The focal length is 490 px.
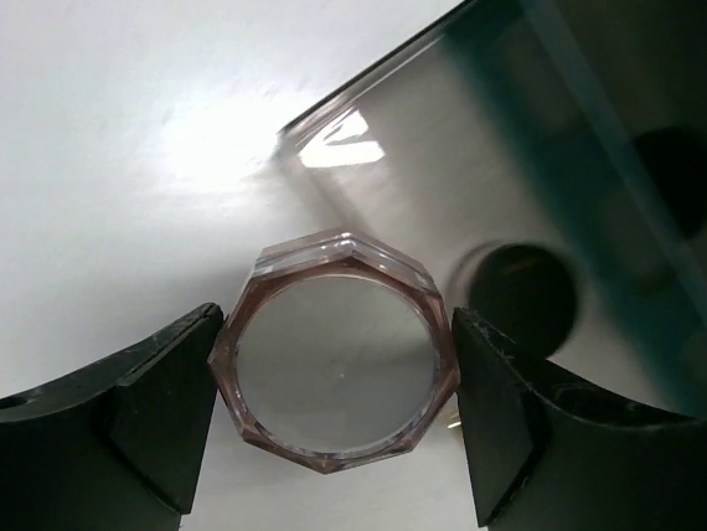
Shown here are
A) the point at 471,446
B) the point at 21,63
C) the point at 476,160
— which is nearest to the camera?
the point at 471,446

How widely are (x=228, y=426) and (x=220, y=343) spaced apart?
5.56 inches

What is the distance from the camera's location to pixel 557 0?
0.252 meters

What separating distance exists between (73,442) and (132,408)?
1.8 cm

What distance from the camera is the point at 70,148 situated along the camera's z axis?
218mm

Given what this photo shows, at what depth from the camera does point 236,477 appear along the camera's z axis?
25.2 centimetres

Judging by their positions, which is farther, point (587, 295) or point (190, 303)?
point (587, 295)

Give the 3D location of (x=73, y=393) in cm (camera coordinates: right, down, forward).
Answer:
(-4.6, 2.1, 8.0)

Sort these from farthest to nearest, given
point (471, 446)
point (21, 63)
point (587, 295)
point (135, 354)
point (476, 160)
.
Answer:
1. point (587, 295)
2. point (476, 160)
3. point (21, 63)
4. point (471, 446)
5. point (135, 354)

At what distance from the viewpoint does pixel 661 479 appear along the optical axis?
2.01 inches

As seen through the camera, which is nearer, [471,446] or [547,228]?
[471,446]

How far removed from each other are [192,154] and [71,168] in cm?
5.4

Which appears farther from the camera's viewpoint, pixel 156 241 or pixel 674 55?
pixel 674 55

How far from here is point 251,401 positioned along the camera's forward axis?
127 millimetres

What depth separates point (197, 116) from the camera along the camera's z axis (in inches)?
8.97

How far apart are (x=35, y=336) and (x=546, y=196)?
26.6 centimetres

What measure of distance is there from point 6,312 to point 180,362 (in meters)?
0.161

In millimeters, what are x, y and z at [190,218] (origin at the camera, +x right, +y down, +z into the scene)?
(-78, -22, 233)

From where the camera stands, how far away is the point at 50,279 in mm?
223

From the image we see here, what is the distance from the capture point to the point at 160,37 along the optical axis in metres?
0.220

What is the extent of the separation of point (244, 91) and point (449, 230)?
124 millimetres

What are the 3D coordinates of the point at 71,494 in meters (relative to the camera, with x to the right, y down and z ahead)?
(-0.041, 0.033, 0.070)

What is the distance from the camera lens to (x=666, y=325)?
0.948 ft
